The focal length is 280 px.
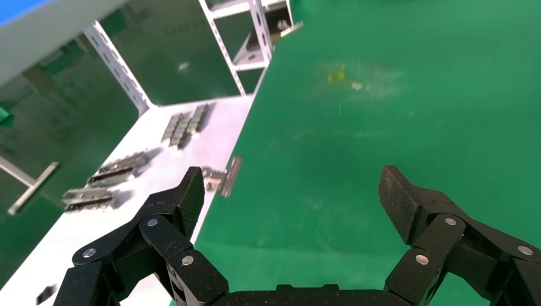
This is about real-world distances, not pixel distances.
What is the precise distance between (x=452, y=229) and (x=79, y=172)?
274.4cm

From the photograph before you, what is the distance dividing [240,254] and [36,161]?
313.5 cm

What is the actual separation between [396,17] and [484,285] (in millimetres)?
697

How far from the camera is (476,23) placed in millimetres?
543

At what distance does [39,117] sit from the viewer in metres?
3.20

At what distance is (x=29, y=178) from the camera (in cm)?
240.9

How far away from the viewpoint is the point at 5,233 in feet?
6.62

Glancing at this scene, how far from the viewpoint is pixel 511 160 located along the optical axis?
12.71 inches

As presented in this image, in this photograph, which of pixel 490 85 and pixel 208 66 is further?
pixel 208 66

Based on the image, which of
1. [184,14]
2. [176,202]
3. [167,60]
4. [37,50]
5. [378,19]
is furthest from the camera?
[184,14]

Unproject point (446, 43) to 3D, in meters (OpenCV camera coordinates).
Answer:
(0.334, -0.215, 0.523)

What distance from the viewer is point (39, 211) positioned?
6.849 ft

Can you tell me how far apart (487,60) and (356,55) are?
0.726ft

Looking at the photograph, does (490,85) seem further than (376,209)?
Yes

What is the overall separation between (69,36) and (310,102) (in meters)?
0.37

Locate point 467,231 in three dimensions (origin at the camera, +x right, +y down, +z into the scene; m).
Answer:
(0.074, 0.028, 0.104)

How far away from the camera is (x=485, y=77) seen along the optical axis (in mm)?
434

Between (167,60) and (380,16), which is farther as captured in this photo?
(167,60)

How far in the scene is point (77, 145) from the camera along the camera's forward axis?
2.59 m

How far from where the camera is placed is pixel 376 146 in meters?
0.39

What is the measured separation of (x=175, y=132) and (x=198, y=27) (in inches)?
130.48

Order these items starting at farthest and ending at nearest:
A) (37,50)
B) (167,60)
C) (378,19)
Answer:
1. (167,60)
2. (378,19)
3. (37,50)

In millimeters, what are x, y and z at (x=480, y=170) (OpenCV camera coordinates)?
(247, 17, 325)
